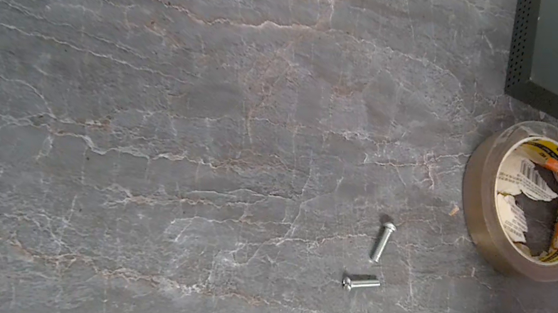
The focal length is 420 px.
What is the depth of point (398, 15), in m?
0.280
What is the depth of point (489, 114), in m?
0.296
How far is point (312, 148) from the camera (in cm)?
24.6
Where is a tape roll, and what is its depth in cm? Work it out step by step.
Position in the image: (534, 142)
Edge pixels: (516, 275), (536, 122)
Size in the image = √((536 − 516)² + (275 − 122)²) = 154 px
True size ≈ 9.7 cm
Distance from the camera = focal length × true size ÷ size in the image = 420 × 9.7 ÷ 154 = 26.5 cm
